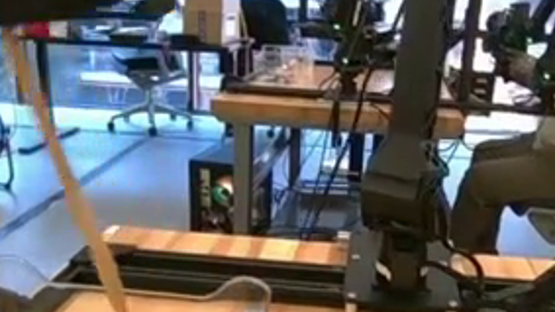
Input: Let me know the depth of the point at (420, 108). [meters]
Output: 0.641 m
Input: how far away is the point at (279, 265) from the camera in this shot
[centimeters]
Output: 75.3 cm
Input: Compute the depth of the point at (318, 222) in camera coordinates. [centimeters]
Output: 279.1 cm
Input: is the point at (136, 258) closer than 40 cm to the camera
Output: no
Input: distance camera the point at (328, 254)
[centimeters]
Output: 80.5 cm
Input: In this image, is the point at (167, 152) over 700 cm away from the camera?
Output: no
